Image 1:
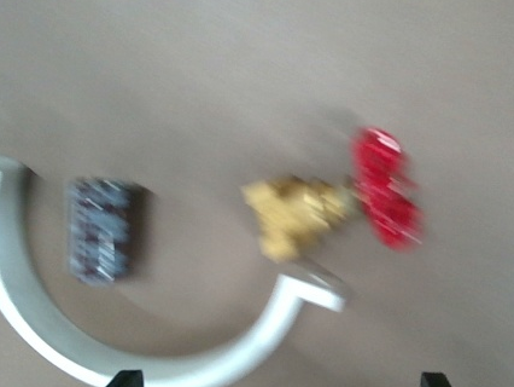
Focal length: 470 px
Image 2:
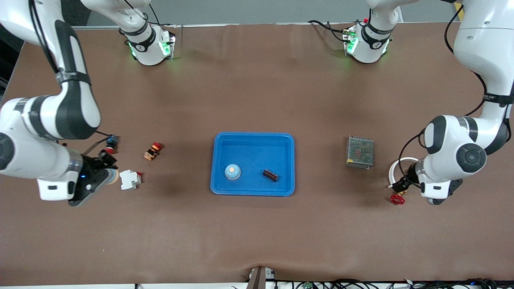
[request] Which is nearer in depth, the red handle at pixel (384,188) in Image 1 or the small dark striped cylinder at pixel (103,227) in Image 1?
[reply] The red handle.
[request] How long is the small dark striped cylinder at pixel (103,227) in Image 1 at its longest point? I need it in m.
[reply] 0.050 m.
